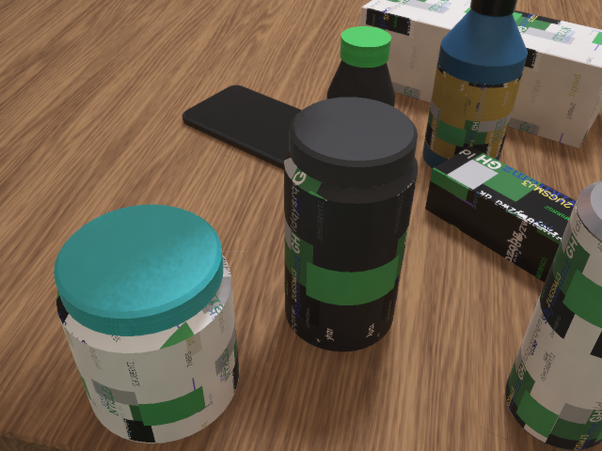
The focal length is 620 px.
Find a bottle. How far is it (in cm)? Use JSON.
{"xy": [475, 83], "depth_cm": 43.0}
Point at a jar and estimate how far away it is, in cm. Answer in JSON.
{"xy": [346, 220], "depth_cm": 28.4}
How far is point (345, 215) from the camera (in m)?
0.282
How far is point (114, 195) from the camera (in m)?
0.459
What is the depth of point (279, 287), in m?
0.391
